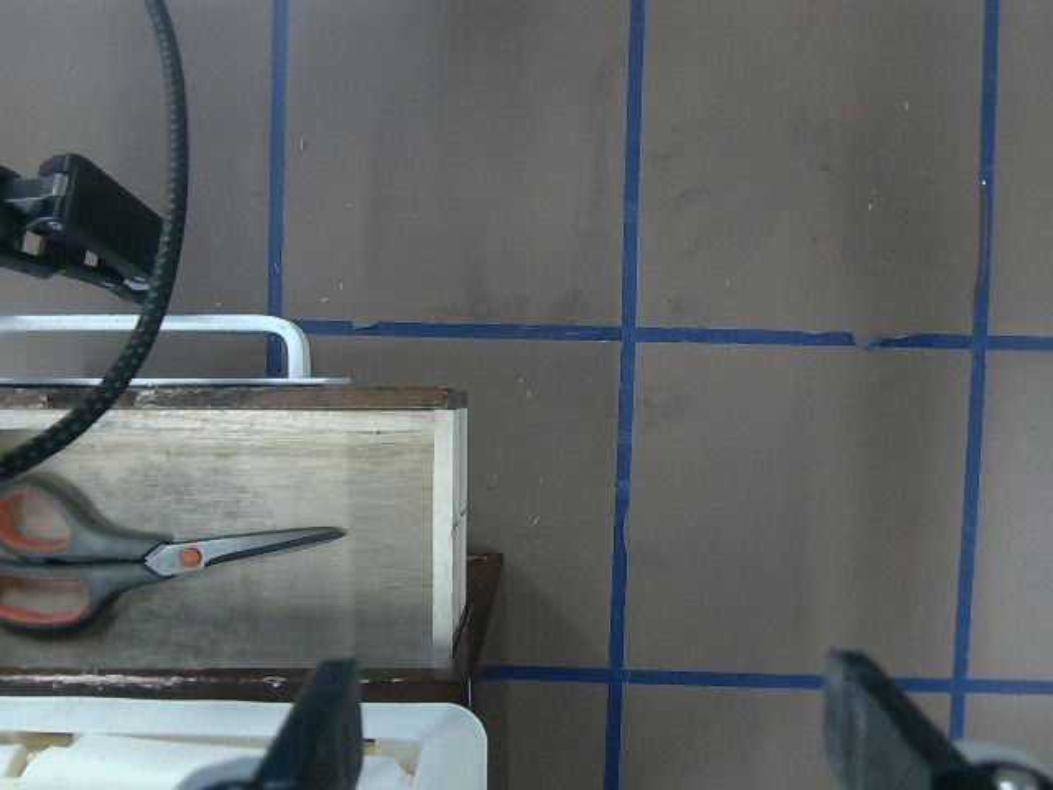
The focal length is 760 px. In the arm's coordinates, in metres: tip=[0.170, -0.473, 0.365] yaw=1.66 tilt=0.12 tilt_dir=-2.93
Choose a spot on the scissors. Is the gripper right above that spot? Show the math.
Scissors: at (83, 560)
Going straight down, the gripper lands at: (561, 490)
Offset right in the image ≈ -0.259 m
Offset up in the image ≈ -0.020 m
Image right, in the arm's axes = (cos(yaw), sin(yaw)) = (cos(1.66), sin(1.66)) = (-0.089, 0.996)
Image up, in the arm's axes = (-sin(yaw), cos(yaw)) = (-0.996, -0.089)
Move = offset right × image right + offset up × image up = -0.259 × (-0.089, 0.996) + (-0.020) × (-0.996, -0.089) = (0.043, -0.256) m
Goal = tip + move = (0.170, -0.473) + (0.043, -0.256) = (0.213, -0.729) m
Length of the move = √(0.043² + (-0.256)²) = 0.260 m
Lined up (within 0.02 m)? 0.260 ≥ 0.02, so no
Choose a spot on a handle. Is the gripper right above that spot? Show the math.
Handle: at (41, 596)
Going straight down, the gripper lands at: (561, 490)
Offset right in the image ≈ -0.281 m
Offset up in the image ≈ -0.039 m
Image right, in the arm's axes = (cos(yaw), sin(yaw)) = (cos(1.66), sin(1.66)) = (-0.089, 0.996)
Image up, in the arm's axes = (-sin(yaw), cos(yaw)) = (-0.996, -0.089)
Move = offset right × image right + offset up × image up = -0.281 × (-0.089, 0.996) + (-0.039) × (-0.996, -0.089) = (0.064, -0.276) m
Goal = tip + move = (0.170, -0.473) + (0.064, -0.276) = (0.234, -0.749) m
Length of the move = √(0.064² + (-0.276)²) = 0.283 m
Lined up (within 0.02 m)? 0.283 ≥ 0.02, so no
